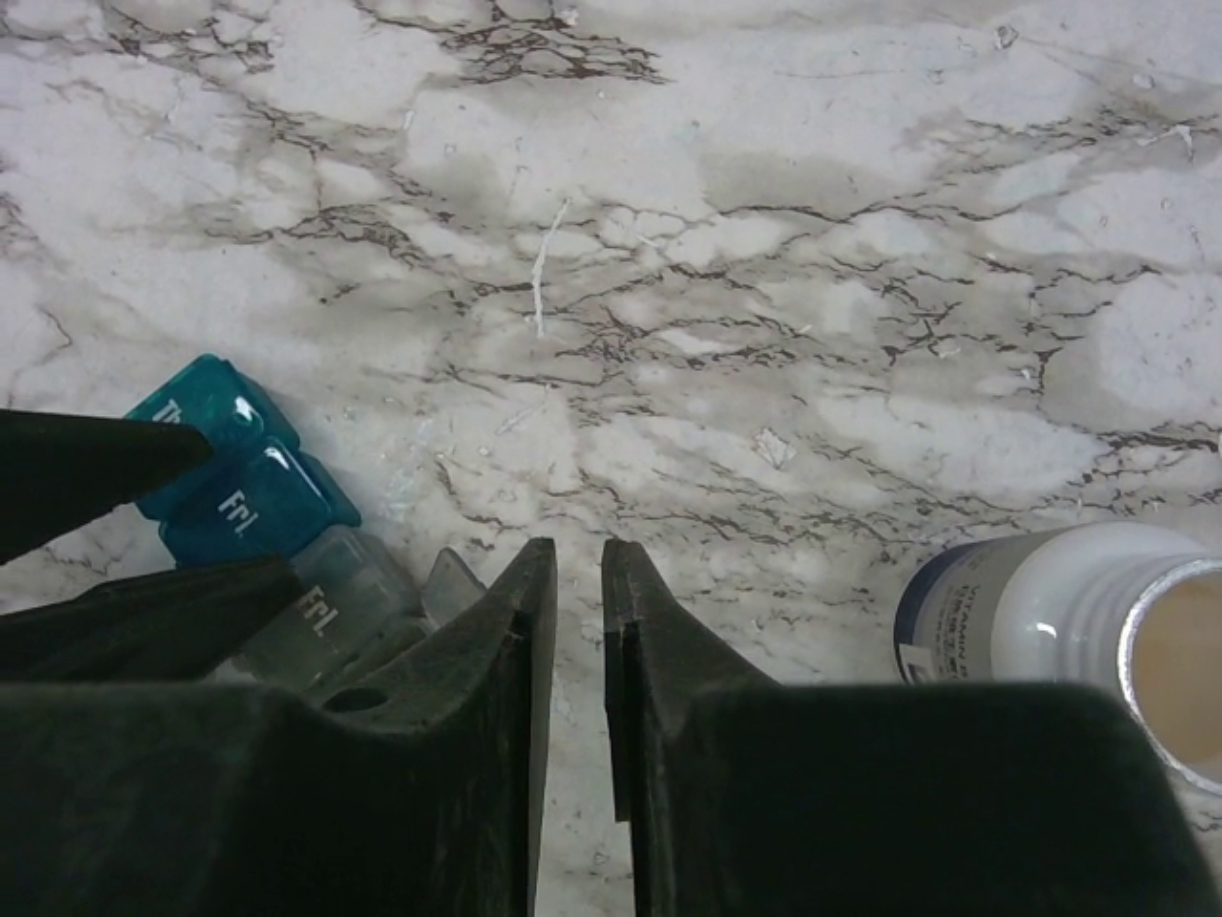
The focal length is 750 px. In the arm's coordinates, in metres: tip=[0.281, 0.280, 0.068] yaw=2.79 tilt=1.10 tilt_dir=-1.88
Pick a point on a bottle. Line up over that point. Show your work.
Bottle: at (1110, 606)
Spot straight below the gripper: (601, 572)
Offset right in the picture ≈ 0.086 m
Offset up in the picture ≈ -0.012 m
Picture right, in the arm's axes = (cos(yaw), sin(yaw)) = (cos(2.79), sin(2.79)) = (-0.939, 0.344)
Picture up, in the arm's axes = (-sin(yaw), cos(yaw)) = (-0.344, -0.939)
Move = offset right * picture right + offset up * picture up = 0.086 * (-0.939, 0.344) + (-0.012) * (-0.344, -0.939) = (-0.077, 0.041) m
Target = tip + move = (0.281, 0.280) + (-0.077, 0.041) = (0.204, 0.321) m
Length of the move = sqrt((-0.077)^2 + 0.041^2) = 0.087 m
Lined up already (within 0.02 m)? 0.087 >= 0.02, so no
